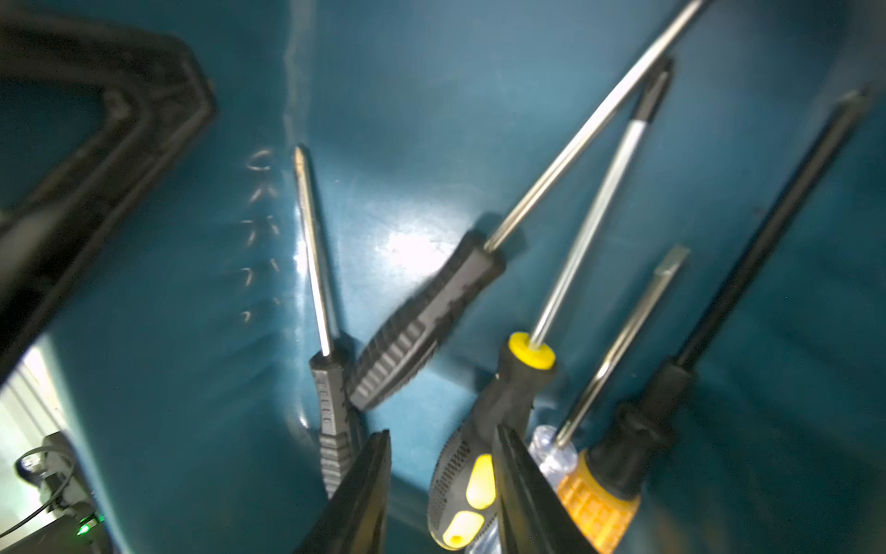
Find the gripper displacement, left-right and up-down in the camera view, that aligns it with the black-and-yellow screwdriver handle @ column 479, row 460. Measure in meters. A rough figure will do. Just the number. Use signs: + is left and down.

-0.01, +0.02

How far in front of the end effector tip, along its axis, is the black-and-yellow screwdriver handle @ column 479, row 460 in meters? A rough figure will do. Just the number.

0.01

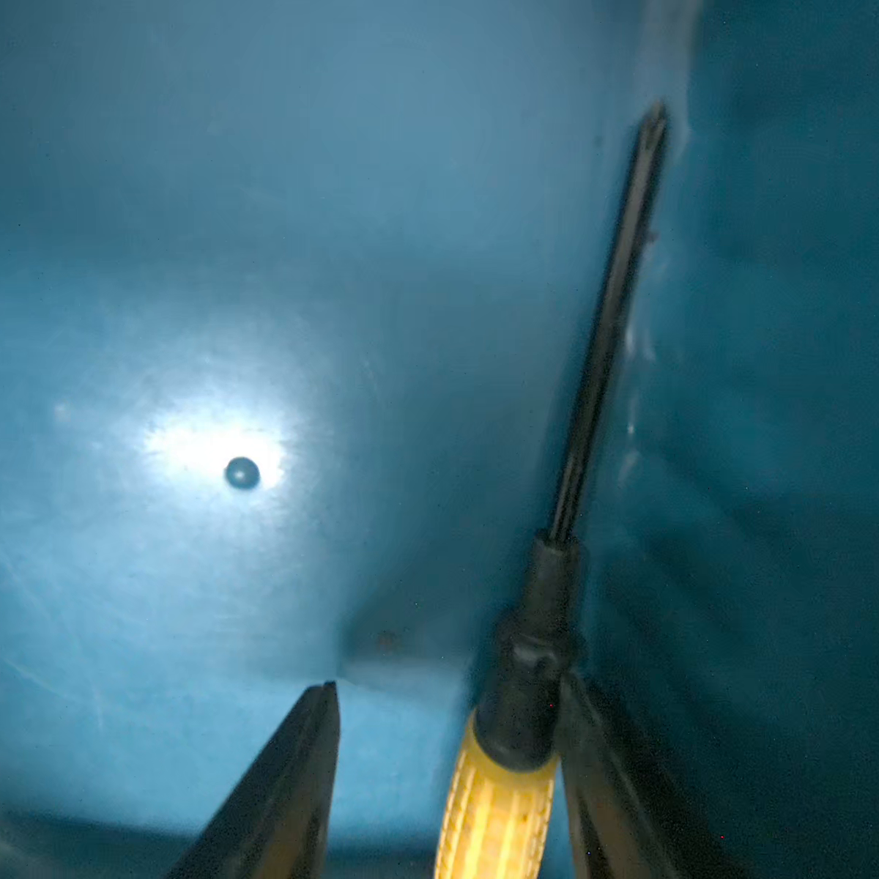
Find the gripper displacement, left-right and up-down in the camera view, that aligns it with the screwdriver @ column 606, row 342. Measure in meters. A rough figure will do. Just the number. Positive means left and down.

-0.03, -0.06

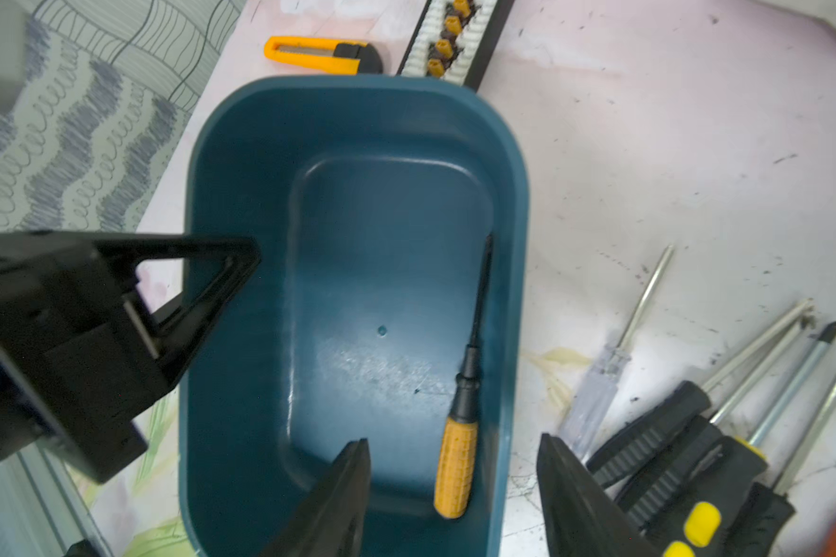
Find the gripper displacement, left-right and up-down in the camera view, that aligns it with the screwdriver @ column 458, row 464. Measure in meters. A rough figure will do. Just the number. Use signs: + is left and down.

+0.00, +0.07

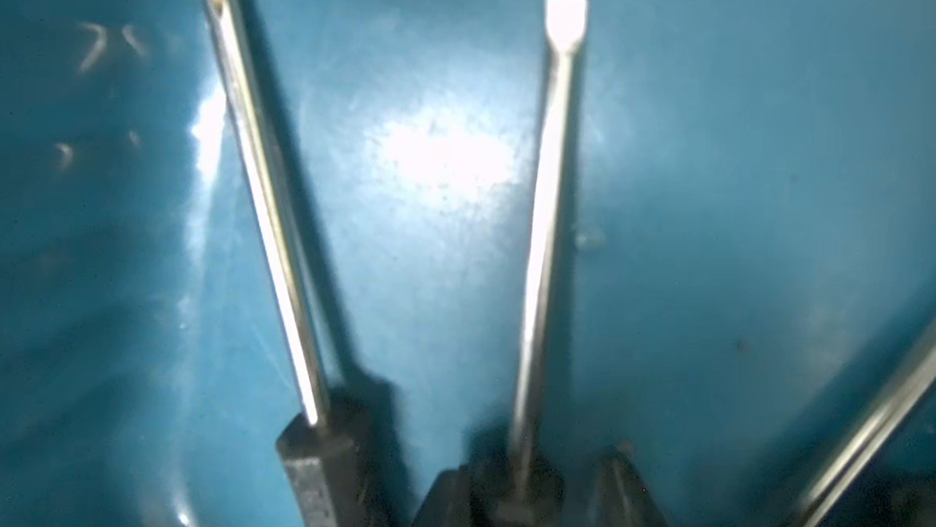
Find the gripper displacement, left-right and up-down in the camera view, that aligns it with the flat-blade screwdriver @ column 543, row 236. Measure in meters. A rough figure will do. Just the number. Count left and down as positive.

+0.00, -0.04

